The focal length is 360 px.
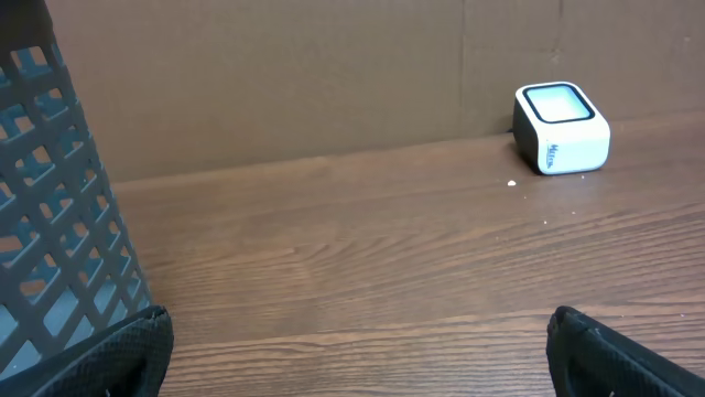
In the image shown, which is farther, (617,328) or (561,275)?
(561,275)

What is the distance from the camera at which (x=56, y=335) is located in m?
0.18

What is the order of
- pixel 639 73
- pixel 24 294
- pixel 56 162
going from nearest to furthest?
pixel 24 294
pixel 56 162
pixel 639 73

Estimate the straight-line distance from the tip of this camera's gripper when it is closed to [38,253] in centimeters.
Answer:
17.4

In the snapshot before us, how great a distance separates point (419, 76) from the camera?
569 millimetres

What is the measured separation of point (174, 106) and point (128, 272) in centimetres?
41.7

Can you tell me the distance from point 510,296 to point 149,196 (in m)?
0.55

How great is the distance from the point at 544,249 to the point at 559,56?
36.3cm

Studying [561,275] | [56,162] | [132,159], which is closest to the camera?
[56,162]

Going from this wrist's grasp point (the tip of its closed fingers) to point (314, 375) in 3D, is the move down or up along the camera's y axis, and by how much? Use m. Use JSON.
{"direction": "down", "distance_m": 0.098}

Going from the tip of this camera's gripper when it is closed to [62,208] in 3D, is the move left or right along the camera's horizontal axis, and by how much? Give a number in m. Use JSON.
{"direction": "left", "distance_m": 0.161}

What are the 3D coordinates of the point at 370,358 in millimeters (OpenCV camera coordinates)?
(13, 122, 275)

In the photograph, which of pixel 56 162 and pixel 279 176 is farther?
pixel 279 176

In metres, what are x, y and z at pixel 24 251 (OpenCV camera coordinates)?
(-0.155, 0.024, 0.167)

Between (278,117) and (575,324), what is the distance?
0.58m

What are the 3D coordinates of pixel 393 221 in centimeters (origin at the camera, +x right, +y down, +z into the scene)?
(4.7, 2.5, 42.9)

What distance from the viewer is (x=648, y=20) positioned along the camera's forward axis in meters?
0.53

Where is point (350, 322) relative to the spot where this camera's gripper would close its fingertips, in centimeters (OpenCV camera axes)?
(-0.2, 7.1, 21.2)

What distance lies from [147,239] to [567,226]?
50.6cm

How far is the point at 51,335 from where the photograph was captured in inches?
7.00

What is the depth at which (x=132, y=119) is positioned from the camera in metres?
0.61

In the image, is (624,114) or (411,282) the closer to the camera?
(411,282)

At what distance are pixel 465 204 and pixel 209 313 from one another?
1.013 feet

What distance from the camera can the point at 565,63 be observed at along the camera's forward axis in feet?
1.83

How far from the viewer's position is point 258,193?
0.54 m

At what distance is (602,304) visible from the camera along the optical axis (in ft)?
0.95

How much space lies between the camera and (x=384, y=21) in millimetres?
531
